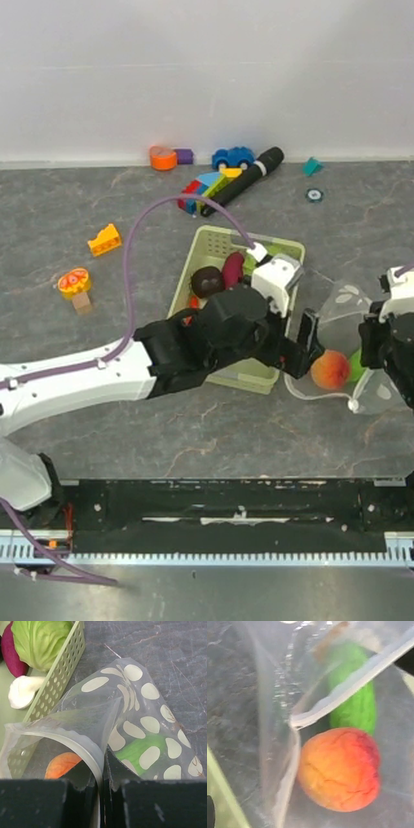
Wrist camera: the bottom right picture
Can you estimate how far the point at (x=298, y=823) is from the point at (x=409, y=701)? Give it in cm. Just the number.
18.3

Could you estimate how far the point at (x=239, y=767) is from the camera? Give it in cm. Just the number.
31.8

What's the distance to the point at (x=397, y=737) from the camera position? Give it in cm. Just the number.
37.4

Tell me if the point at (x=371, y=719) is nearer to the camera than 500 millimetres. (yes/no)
Yes

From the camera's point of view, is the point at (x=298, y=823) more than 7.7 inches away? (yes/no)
Yes

